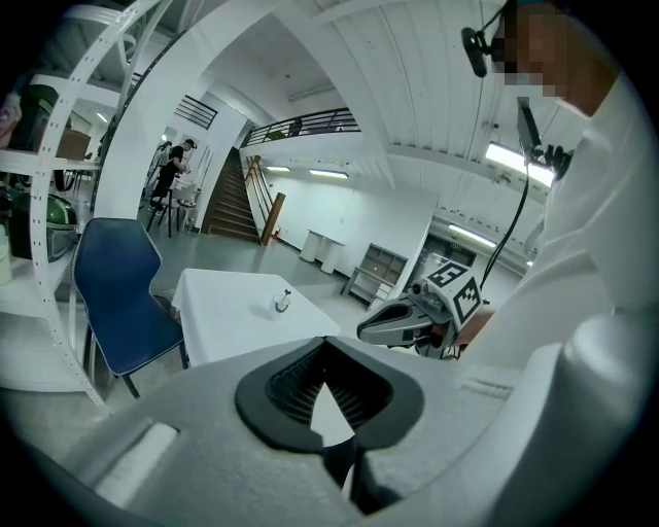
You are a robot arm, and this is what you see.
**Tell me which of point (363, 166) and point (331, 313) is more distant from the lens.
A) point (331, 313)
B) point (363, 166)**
B

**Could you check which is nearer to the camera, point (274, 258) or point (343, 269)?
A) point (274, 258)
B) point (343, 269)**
A

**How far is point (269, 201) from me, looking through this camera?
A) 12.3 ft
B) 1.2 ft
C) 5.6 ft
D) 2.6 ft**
A

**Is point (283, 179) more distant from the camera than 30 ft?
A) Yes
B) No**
B

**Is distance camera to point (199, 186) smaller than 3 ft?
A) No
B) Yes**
A

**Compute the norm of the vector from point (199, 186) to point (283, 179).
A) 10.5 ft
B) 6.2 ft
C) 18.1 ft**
A

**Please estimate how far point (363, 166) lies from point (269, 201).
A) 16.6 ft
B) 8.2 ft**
B

